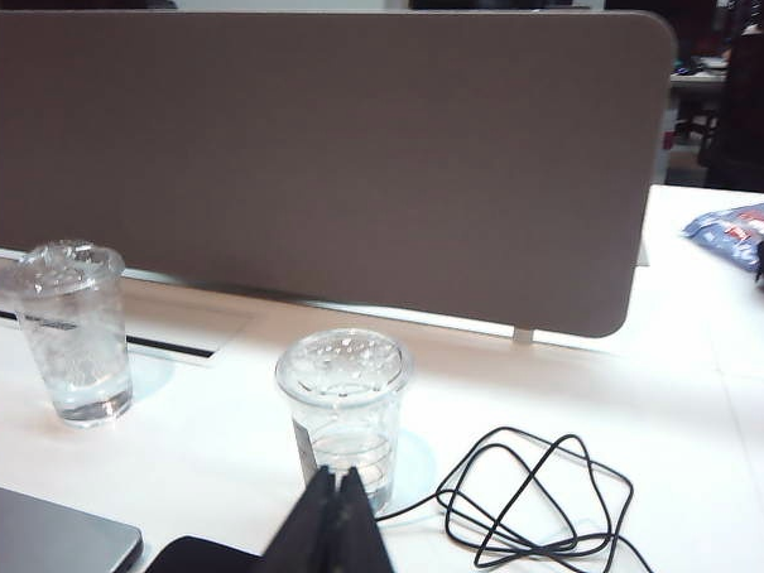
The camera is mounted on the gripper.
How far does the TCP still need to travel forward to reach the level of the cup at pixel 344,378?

approx. 226 millimeters

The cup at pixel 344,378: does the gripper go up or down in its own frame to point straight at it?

down

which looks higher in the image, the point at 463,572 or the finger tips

the finger tips

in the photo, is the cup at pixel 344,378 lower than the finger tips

no

